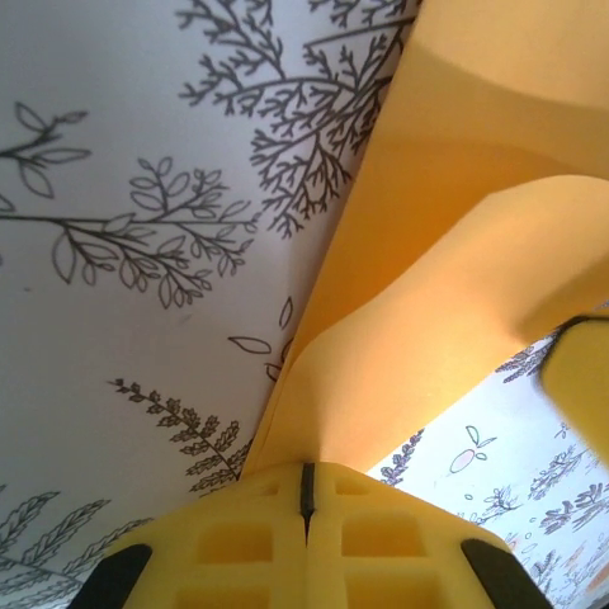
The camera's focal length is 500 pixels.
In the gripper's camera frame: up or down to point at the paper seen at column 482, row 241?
up
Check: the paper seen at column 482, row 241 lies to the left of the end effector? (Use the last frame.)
no
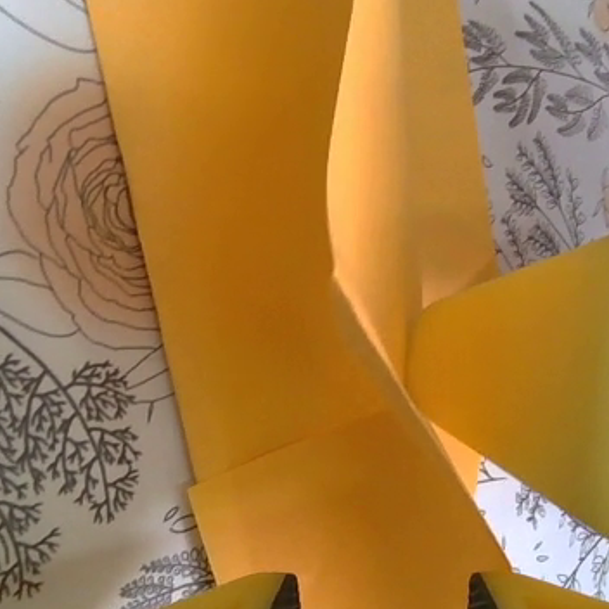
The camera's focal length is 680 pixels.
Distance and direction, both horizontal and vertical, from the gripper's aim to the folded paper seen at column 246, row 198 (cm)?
2.4 left, then 4.5 up
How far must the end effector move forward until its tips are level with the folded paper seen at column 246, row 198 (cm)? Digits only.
4.7
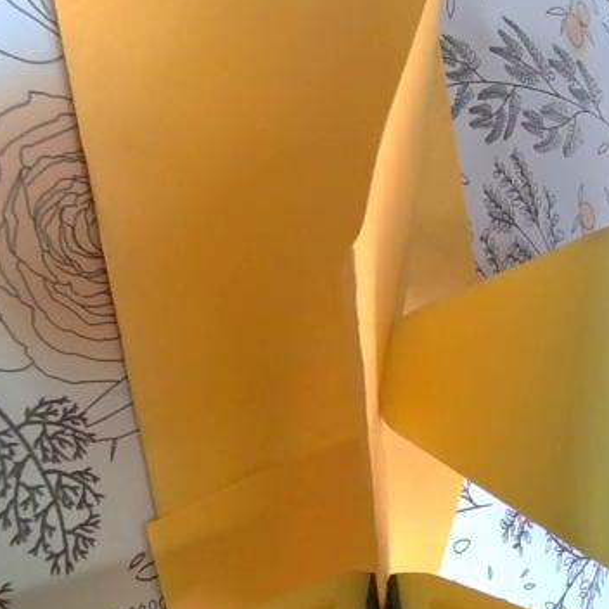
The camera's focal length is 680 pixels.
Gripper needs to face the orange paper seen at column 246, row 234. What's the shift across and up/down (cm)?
2.3 left, then 4.1 up
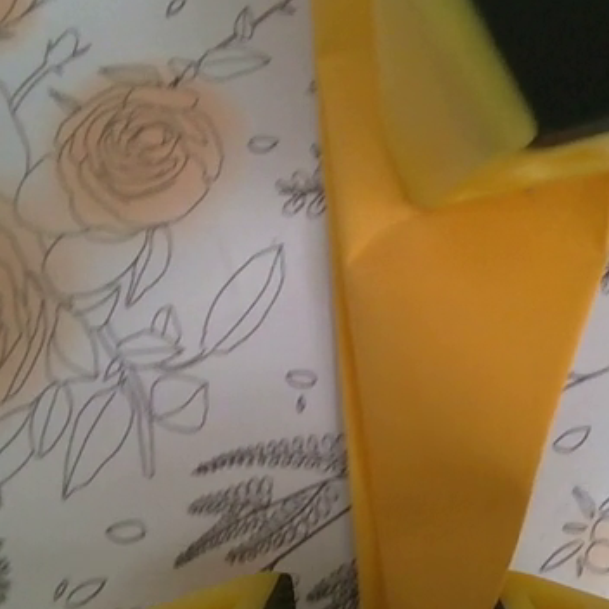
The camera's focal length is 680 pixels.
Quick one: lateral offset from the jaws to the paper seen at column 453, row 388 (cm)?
1.1 right
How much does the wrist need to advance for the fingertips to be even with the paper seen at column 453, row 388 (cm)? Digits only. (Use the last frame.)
2.3
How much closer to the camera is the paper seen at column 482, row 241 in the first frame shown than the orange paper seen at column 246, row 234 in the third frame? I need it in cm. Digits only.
3.0
